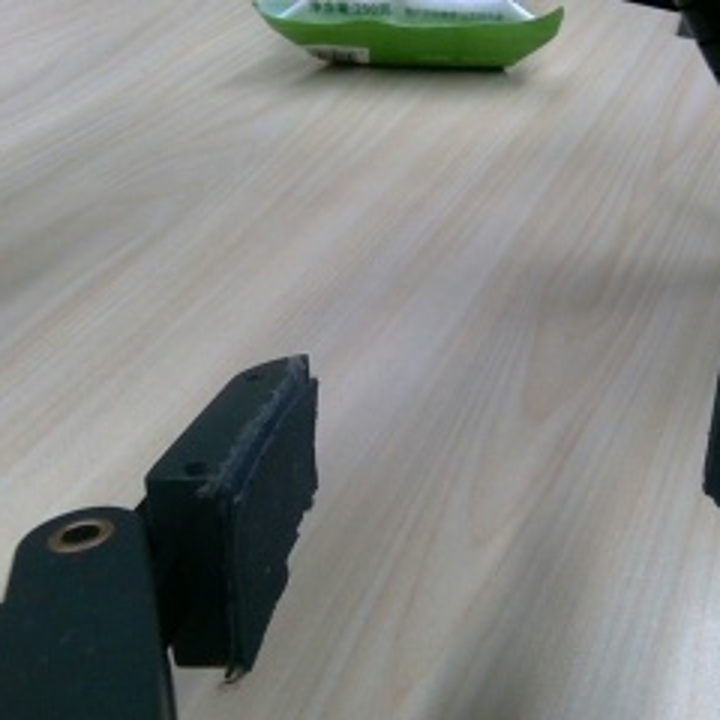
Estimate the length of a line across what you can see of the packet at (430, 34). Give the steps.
Real size ≈ 13.3 cm
Endpoints: (283, 34), (553, 34)
Size in pixels = 553 - 283 = 270 px
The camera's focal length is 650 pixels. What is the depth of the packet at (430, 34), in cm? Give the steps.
Distance from the camera = focal length * real size / size in pixels = 650 * 13.3 / 270 = 32.0 cm
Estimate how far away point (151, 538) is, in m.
0.070
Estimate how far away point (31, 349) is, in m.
0.200
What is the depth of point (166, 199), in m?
0.255
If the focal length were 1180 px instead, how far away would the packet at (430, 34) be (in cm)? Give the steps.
Distance from the camera = focal length * real size / size in pixels = 1180 * 13.3 / 270 = 58.1 cm
